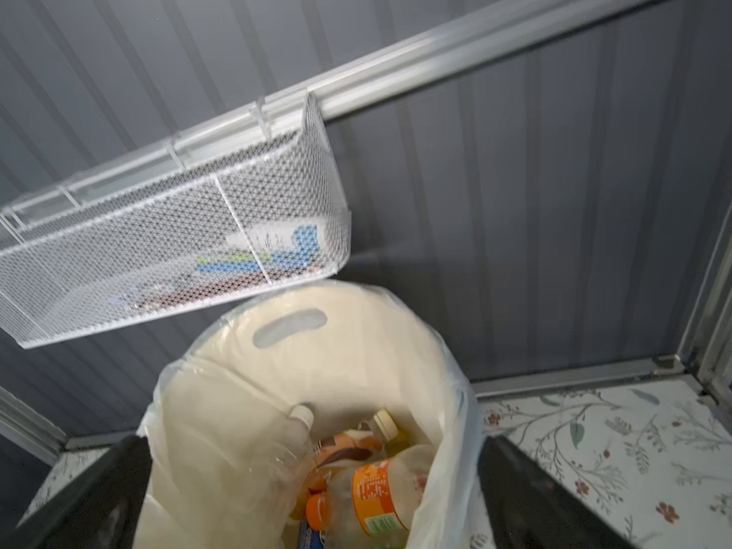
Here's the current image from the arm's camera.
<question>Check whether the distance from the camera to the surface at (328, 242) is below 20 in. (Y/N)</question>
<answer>Y</answer>
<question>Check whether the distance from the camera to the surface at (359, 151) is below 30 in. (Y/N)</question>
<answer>Y</answer>
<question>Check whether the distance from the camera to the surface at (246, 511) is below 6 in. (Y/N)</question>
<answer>N</answer>
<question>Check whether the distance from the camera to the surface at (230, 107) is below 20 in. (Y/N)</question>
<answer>Y</answer>
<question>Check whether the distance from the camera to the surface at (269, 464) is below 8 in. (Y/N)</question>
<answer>N</answer>
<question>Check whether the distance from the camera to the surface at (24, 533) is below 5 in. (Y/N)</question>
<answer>Y</answer>
